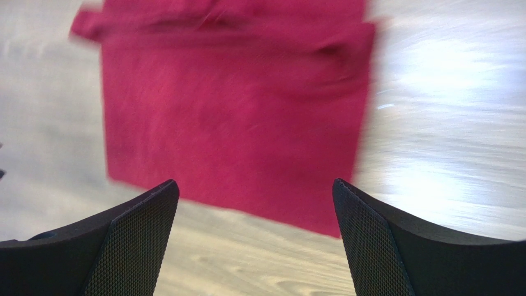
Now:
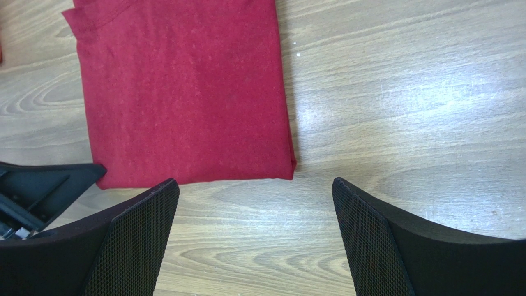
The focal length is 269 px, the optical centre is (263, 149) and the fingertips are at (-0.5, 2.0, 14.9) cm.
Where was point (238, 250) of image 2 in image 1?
[263, 271]
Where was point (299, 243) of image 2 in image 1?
[328, 283]
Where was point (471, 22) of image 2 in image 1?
out of view
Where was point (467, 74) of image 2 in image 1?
out of view
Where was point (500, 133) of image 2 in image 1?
out of view
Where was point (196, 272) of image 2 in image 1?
[213, 278]
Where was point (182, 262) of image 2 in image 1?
[199, 267]
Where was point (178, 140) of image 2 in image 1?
[221, 168]
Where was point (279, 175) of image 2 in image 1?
[328, 232]
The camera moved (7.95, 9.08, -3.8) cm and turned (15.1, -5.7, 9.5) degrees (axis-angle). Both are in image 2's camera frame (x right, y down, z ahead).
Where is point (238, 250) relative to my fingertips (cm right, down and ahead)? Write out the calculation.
Match in image 1: (263, 271)
Lens distortion: small
Without the rotation = (263, 271) rotated by (-15.1, 5.7, -9.5) degrees = (323, 368)
Shift in y = 368 - 250 = 118 px
Pixels from centre = 368 - 149 = 219 px
Depth = (focal length * move down - pixels from centre * move ahead) / shift = (269 * 9.08 - 219 * (-3.8)) / 118 = (2442.52 - (-832.2)) / 118 = 3274.72 / 118 = 27.8 cm
Right of the camera = (x - centre x) * depth / focal length = (238 - 263) * 27.8 / 269 = -2.6 cm
Down from the camera = (y - centre y) * depth / focal length = (250 - 149) * 27.8 / 269 = 10.4 cm
Offset = (right, down, depth) - fingertips = (-2.6, 10.4, 27.8) - (-0.5, 2.0, 14.9) = (-2.1, 8.4, 12.9) cm
Between the fingers? no
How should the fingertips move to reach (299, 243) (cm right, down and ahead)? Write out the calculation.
Match in image 1: (328, 283)
Lens distortion: small
Without the rotation = (328, 283) rotated by (-15.1, 5.7, -9.5) degrees = (406, 376)
Shift in y = 376 - 243 = 133 px
Pixels from centre = 376 - 149 = 227 px
Depth = (focal length * move down - pixels from centre * move ahead) / shift = (269 * 9.08 - 227 * (-3.8)) / 133 = (2442.52 - (-862.6)) / 133 = 3305.12 / 133 = 24.9 cm
Right of the camera ≈ 3.4 cm
Down from the camera ≈ 8.8 cm
Offset = (right, down, depth) - fingertips = (3.4, 8.8, 24.9) - (-0.5, 2.0, 14.9) = (3.9, 6.8, 10.0) cm
Between the fingers? no
